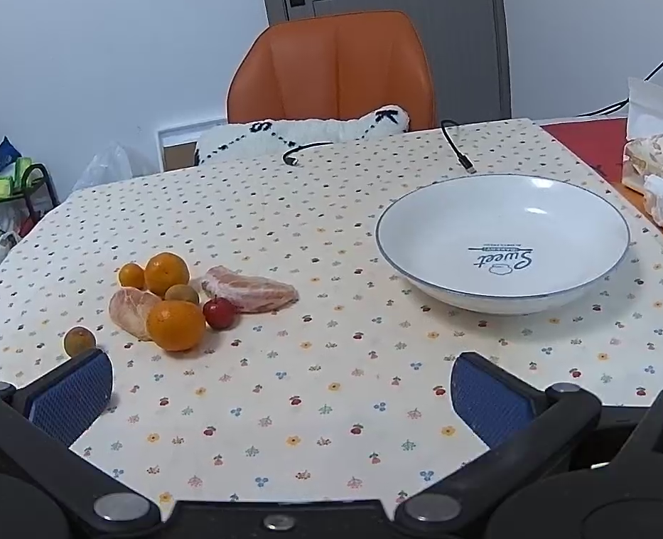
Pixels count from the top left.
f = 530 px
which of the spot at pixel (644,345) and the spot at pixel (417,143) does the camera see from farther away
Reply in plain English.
That's the spot at pixel (417,143).
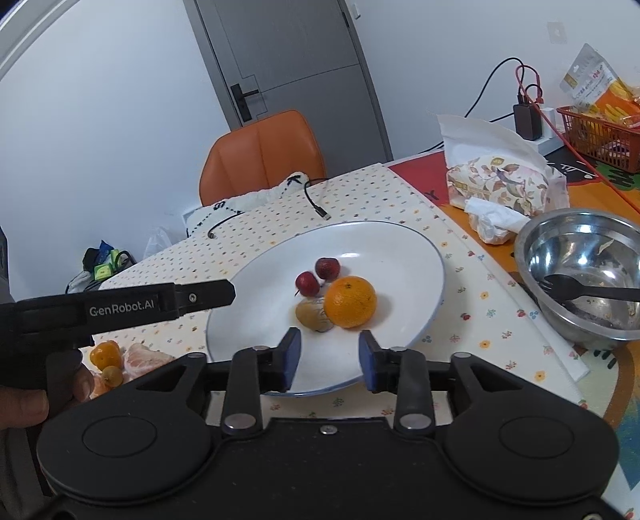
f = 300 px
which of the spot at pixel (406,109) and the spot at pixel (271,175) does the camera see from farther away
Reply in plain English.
That's the spot at pixel (406,109).
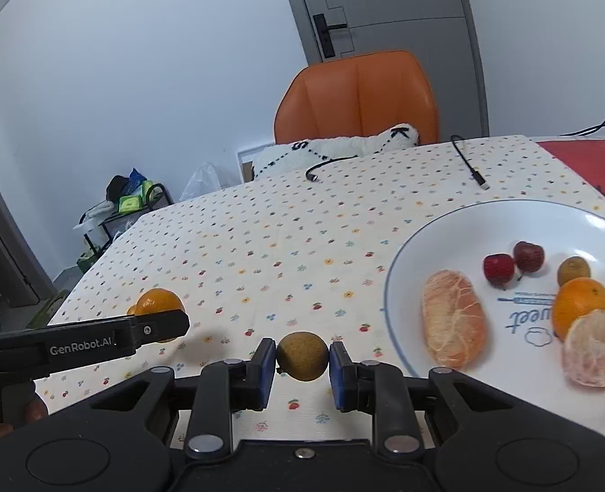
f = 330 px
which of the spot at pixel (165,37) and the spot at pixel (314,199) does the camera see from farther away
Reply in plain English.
That's the spot at pixel (165,37).
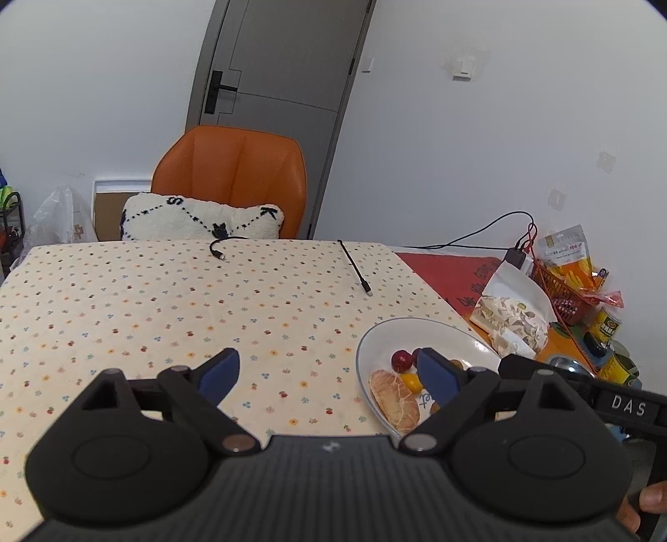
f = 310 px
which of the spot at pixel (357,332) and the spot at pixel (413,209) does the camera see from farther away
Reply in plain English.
That's the spot at pixel (413,209).
